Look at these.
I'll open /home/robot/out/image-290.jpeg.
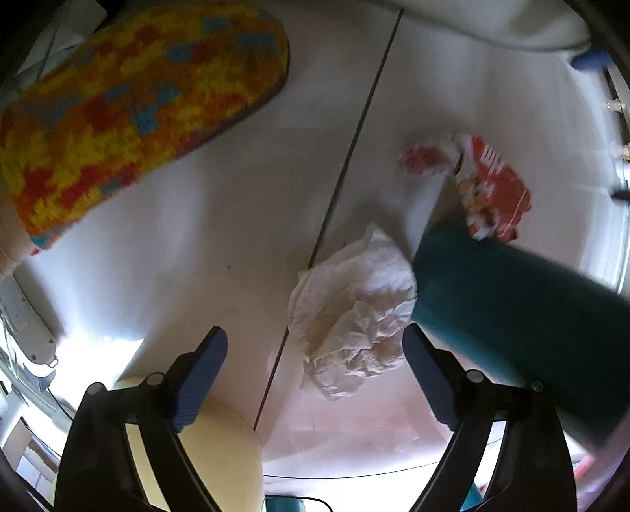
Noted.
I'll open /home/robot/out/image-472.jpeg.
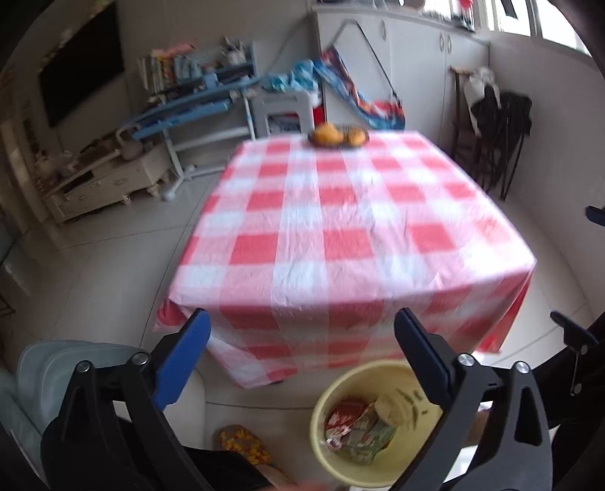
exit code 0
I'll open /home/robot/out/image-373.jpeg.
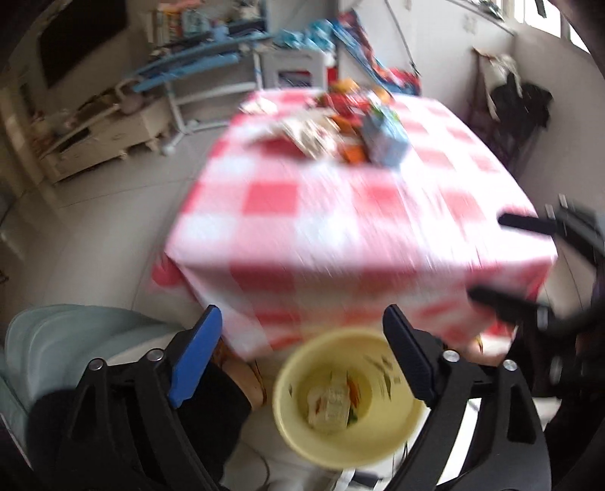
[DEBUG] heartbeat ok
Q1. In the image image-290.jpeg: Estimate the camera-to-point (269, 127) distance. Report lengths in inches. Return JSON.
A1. {"answer_in": 4.5}

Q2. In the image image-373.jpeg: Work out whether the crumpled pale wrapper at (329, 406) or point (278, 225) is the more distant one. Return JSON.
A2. {"answer": "crumpled pale wrapper at (329, 406)"}

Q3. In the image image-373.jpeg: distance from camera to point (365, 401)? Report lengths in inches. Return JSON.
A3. {"answer_in": 16.9}

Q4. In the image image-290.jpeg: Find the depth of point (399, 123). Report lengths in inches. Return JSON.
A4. {"answer_in": 4.9}

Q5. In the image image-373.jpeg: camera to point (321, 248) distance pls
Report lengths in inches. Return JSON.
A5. {"answer_in": 7.8}

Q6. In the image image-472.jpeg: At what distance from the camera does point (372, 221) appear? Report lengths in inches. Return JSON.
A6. {"answer_in": 12.1}

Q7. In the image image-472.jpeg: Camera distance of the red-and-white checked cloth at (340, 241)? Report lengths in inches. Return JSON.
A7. {"answer_in": 11.1}

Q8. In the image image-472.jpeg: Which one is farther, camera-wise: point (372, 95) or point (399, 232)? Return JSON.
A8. {"answer": "point (372, 95)"}

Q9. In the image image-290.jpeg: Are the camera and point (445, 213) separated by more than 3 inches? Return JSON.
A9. {"answer": true}

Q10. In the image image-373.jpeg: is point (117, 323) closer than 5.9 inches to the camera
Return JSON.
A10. {"answer": false}

